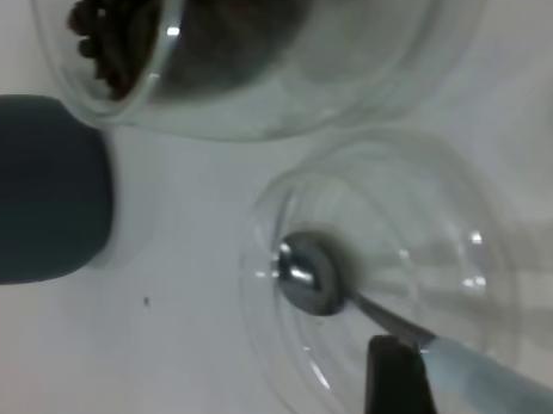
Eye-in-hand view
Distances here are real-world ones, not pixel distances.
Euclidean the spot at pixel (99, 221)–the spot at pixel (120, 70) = 18.3 centimetres.
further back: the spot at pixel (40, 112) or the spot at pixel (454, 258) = The spot at pixel (40, 112).
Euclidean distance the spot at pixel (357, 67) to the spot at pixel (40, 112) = 19.0 centimetres.
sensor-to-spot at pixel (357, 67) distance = 20.4 centimetres.
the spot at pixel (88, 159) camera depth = 33.7 centimetres.
